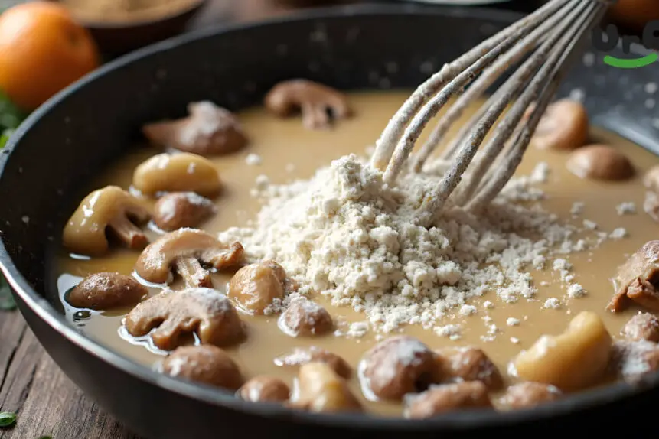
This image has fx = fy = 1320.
the browned mushroom piece at pixel 187,317 measured length (inches)	1.5
the mound of white flour end-to-end length (inches)	5.1
depth reading for the mound of white flour (inches)	18.3
camera depth of the browned mushroom piece at pixel 187,317 (inches)	17.4
